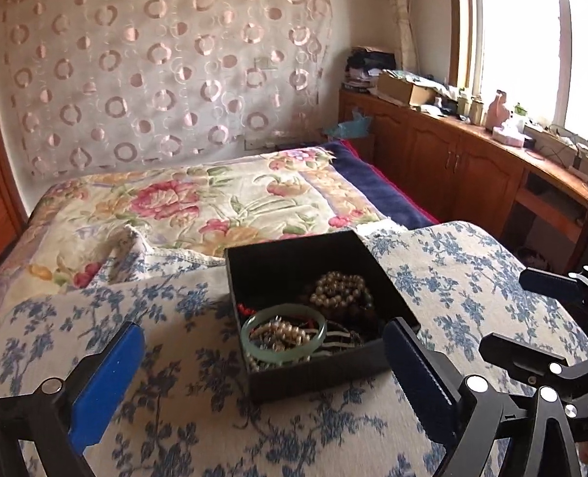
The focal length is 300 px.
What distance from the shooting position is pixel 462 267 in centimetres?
34.0

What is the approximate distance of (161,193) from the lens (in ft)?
3.543

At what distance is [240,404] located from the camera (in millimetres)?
200

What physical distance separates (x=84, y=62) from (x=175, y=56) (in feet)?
1.997

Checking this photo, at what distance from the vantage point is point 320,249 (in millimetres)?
287

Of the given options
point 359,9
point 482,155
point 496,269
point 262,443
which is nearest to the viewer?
point 262,443

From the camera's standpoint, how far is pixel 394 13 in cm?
159.9

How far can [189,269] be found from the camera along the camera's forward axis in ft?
2.329

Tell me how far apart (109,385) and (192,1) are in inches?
81.65

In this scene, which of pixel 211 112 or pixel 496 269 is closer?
pixel 496 269

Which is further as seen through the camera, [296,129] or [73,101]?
[296,129]

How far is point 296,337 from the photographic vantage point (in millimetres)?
226

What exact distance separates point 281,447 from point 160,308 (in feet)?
0.584

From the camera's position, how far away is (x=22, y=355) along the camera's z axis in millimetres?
189

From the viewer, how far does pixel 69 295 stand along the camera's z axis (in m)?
0.265

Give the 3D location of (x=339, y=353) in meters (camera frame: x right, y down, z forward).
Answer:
(0.031, 0.073, 0.180)

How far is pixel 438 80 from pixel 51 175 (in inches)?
109.01

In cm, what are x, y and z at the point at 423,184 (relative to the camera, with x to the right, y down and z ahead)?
(75.2, -30.9, 159.1)

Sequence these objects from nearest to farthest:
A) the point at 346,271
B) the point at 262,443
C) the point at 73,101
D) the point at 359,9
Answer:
the point at 262,443
the point at 346,271
the point at 73,101
the point at 359,9

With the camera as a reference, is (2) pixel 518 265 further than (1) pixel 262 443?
Yes

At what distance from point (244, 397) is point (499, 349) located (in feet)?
0.592

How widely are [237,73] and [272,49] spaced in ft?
0.962

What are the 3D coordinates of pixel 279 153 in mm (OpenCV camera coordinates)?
(-66, -409, 1401)
